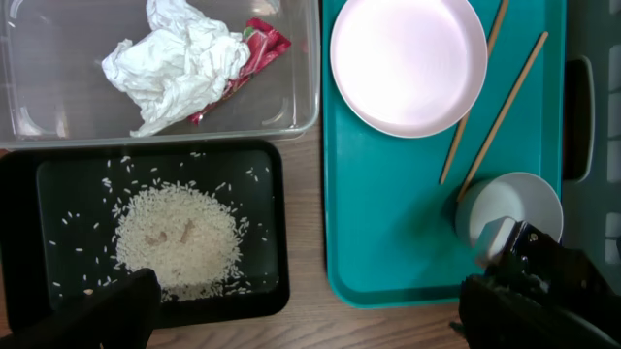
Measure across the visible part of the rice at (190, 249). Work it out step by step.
Real size ≈ 13.3 cm
Edges: (127, 212), (232, 274)
Size in pixels = sqrt((232 - 127)^2 + (274 - 212)^2) = 122 px
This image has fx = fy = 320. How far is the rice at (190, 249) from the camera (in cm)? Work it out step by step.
Depth = focal length * real size / size in pixels = 320 * 13.3 / 122 = 34.9 cm
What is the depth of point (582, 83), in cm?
38.1
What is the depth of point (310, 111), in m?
0.34
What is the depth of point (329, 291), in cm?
38.1
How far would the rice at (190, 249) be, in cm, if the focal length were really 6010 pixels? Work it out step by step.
Depth = focal length * real size / size in pixels = 6010 * 13.3 / 122 = 655.2 cm
